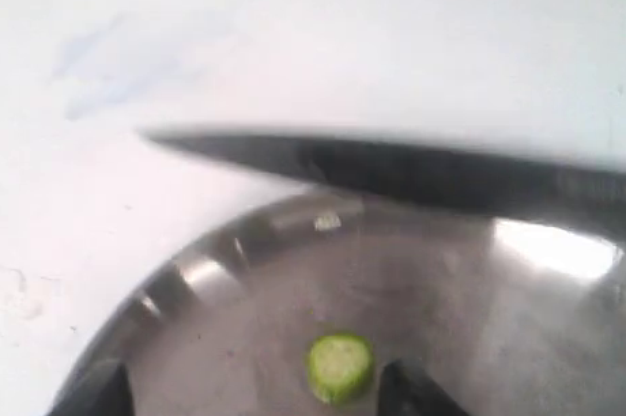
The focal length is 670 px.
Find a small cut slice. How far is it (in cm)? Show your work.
Position in the image: (336, 366)
Edges: (340, 333), (340, 404)
Size in pixels = 404 - 333 = 71 px
Actual size ≈ 2.5 cm
Depth = focal length · actual size / size in pixels = 670 · 2.5 / 71 = 23.6 cm
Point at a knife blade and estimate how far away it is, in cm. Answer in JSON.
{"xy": [425, 174], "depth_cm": 28.2}
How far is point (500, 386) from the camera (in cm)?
23.7
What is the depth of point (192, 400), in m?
0.262
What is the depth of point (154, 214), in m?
0.302
